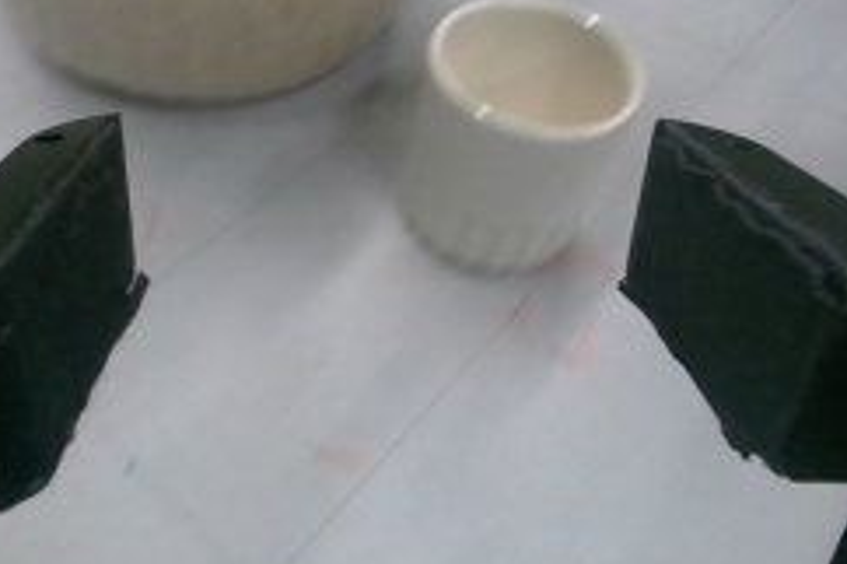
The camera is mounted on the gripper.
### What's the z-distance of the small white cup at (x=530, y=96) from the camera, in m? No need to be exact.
About 0.26 m

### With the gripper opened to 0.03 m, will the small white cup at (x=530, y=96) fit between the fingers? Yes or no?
No

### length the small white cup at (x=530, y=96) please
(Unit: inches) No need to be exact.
About 3 in

